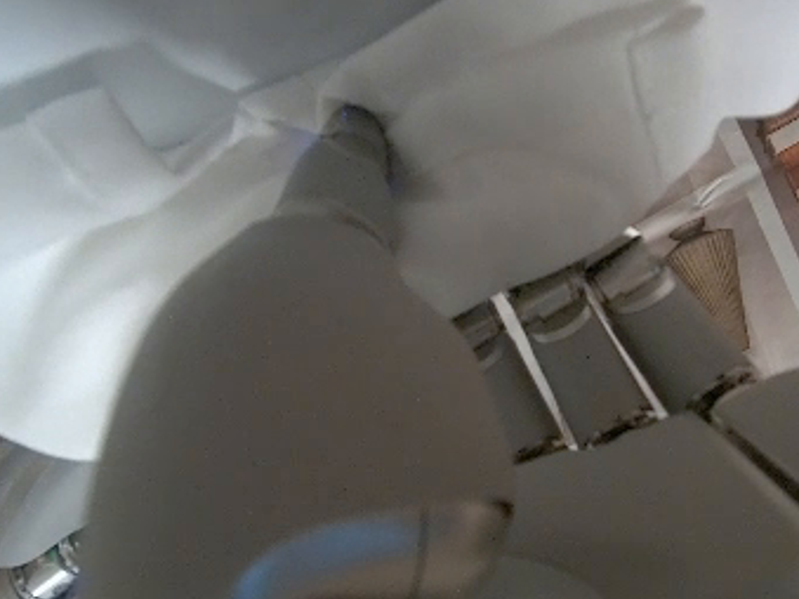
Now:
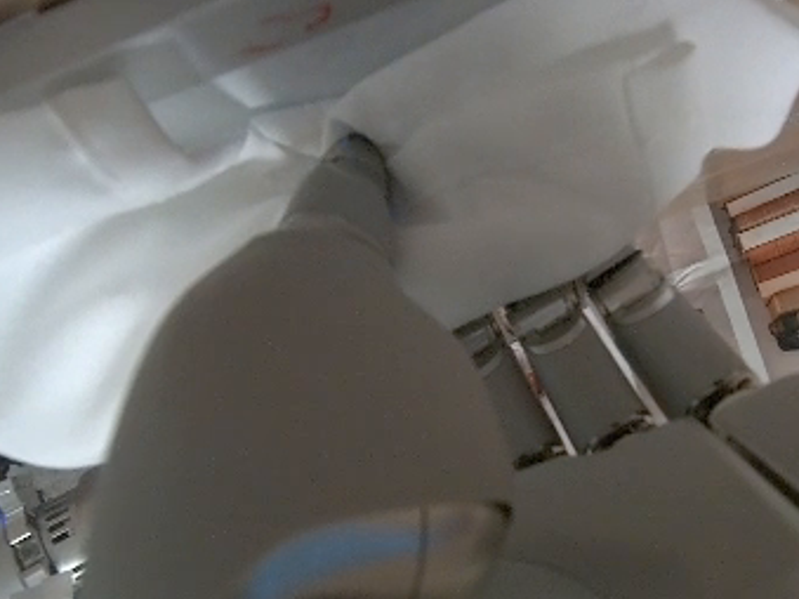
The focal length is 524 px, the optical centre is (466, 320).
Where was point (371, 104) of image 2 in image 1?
moved
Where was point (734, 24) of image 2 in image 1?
moved
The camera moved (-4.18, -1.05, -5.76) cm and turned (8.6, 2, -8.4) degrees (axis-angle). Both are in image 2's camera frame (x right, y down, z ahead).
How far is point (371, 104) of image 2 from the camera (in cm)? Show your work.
Same point in image 1: it moved, so can't triangulate
Depth by eye: about 10.7 cm
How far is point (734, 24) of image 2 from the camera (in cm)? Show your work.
Same point in image 1: it moved, so can't triangulate
Depth by eye: about 10.8 cm
